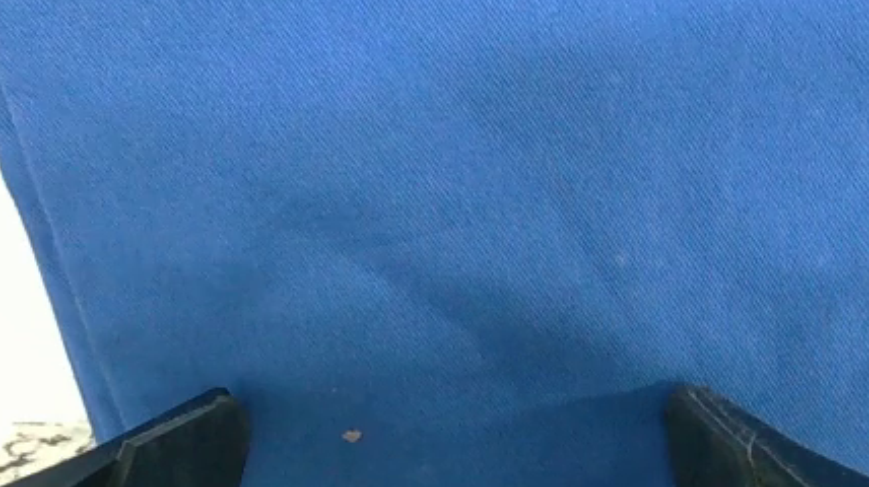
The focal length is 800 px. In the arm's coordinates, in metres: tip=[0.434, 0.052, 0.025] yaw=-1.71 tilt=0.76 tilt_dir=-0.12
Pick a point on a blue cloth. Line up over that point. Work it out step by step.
Blue cloth: at (437, 132)
Where the gripper would land: (455, 403)
Offset right in the image ≈ -0.003 m
Offset up in the image ≈ 0.050 m
Image right, in the arm's axes = (cos(yaw), sin(yaw)) = (cos(-1.71), sin(-1.71)) = (-0.139, -0.990)
Image up, in the arm's axes = (-sin(yaw), cos(yaw)) = (0.990, -0.139)
Move = offset right * image right + offset up * image up = -0.003 * (-0.139, -0.990) + 0.050 * (0.990, -0.139) = (0.050, -0.004) m
New position = tip + move = (0.434, 0.052) + (0.050, -0.004) = (0.484, 0.048) m
Distance to move = sqrt(0.050^2 + (-0.004)^2) = 0.050 m
Lined up already (within 0.02 m)? 0.050 >= 0.02, so no
